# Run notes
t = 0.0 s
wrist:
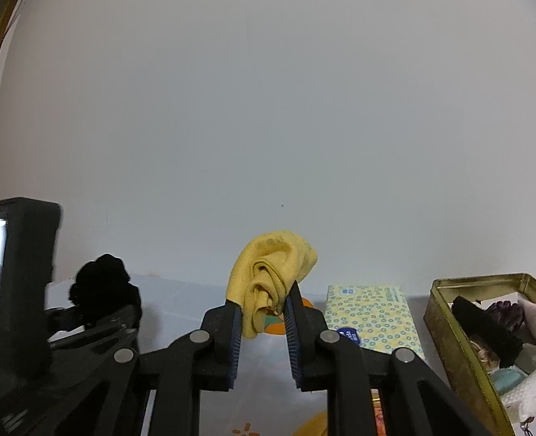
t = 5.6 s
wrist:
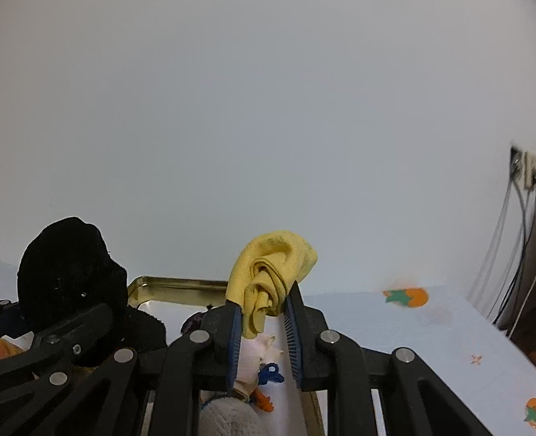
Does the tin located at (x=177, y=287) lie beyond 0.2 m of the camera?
Yep.

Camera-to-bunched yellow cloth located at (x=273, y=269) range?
Approximately 0.113 m.

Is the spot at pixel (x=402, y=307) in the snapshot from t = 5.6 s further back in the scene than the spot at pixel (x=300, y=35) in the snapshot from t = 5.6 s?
Yep.

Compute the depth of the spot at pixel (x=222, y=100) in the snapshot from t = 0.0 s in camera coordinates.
Approximately 0.338 m.

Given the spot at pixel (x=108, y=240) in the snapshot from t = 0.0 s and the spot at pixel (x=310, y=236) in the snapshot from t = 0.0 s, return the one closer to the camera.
The spot at pixel (x=310, y=236) in the snapshot from t = 0.0 s.

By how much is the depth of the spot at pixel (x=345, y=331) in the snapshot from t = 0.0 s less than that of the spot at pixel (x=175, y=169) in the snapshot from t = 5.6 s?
0.157 m.

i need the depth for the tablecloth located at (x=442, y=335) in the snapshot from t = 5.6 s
Approximately 0.301 m.

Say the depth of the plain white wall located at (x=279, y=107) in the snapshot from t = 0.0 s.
Approximately 0.322 m.

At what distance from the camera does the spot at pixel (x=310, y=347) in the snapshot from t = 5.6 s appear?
Approximately 0.072 m.

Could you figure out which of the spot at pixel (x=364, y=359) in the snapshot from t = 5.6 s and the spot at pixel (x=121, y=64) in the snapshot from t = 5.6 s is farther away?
The spot at pixel (x=121, y=64) in the snapshot from t = 5.6 s.

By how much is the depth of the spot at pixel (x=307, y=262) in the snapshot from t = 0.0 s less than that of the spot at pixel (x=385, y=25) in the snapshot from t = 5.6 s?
0.159 m.

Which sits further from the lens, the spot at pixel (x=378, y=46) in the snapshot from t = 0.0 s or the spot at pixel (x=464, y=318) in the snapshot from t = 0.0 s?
The spot at pixel (x=378, y=46) in the snapshot from t = 0.0 s.

